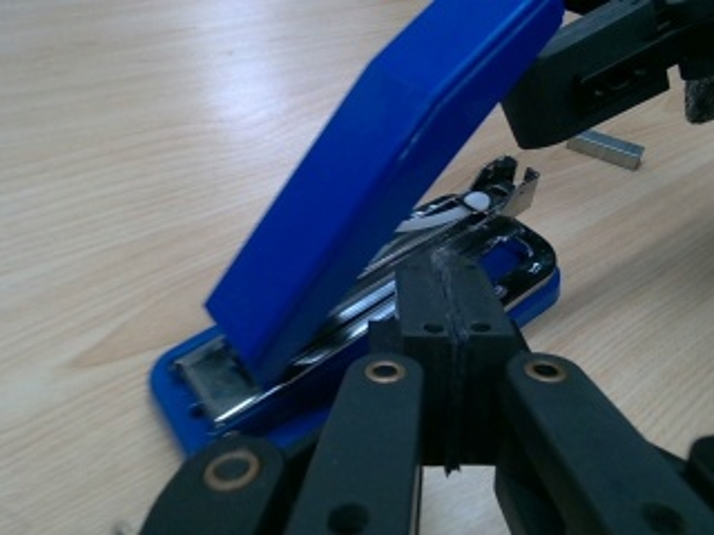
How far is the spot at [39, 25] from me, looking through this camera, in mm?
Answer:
369 mm
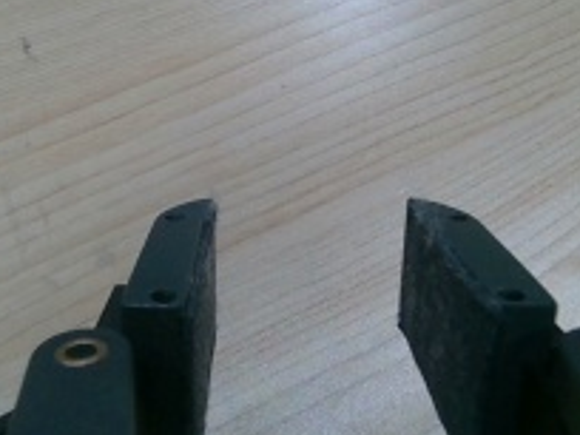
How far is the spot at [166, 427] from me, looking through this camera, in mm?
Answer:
79 mm
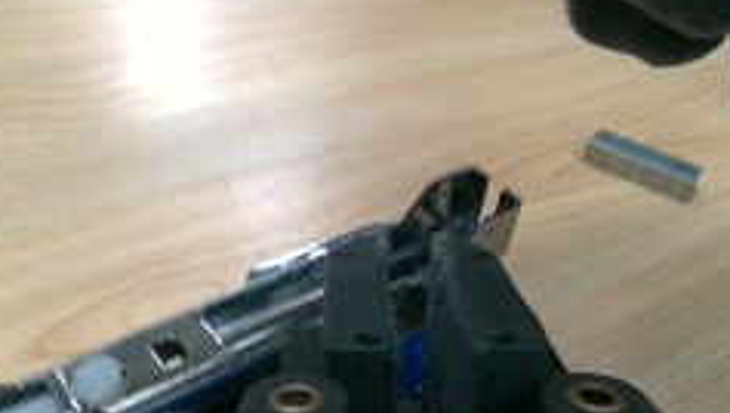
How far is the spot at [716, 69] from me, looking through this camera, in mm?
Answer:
323 mm
